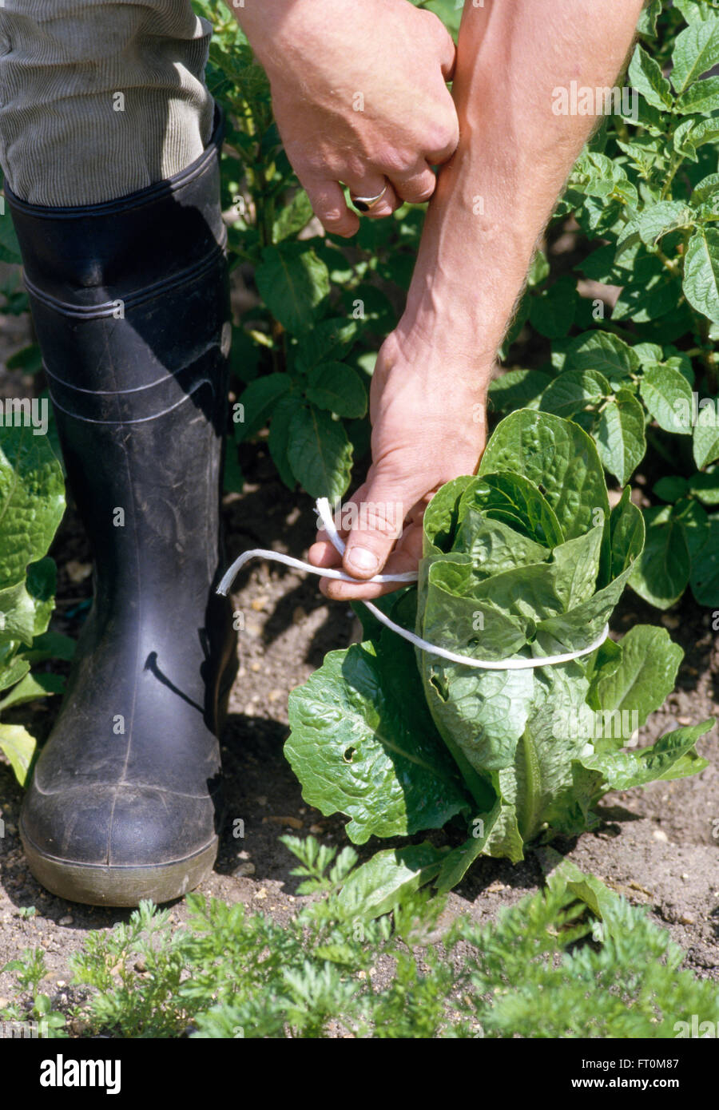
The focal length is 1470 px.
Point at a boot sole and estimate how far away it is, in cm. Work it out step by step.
Location: (118, 877)
Edge pixels: (33, 875), (204, 877)
Apparent span = √((204 − 33)² + (877 − 875)²) = 171 px
Physical span ≈ 9.1 cm
Depth = focal length × physical span / apparent span = 1470 × 9.1 / 171 = 78.2 cm
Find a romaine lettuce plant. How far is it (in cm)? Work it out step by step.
Location: (502, 719)
Edge pixels: (412, 833), (599, 460)
Apparent span = √((599 − 412)² + (833 − 460)²) = 417 px
Physical span ≈ 21.7 cm
Depth = focal length × physical span / apparent span = 1470 × 21.7 / 417 = 76.5 cm
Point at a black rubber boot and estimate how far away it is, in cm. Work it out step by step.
Location: (140, 535)
Edge pixels: (135, 901), (218, 119)
Apparent span = √((218 − 135)² + (901 − 119)²) = 786 px
Physical span ≈ 43.3 cm
Depth = focal length × physical span / apparent span = 1470 × 43.3 / 786 = 81.0 cm
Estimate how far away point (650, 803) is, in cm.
88.0
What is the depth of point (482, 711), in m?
0.733
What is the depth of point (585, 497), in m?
0.763
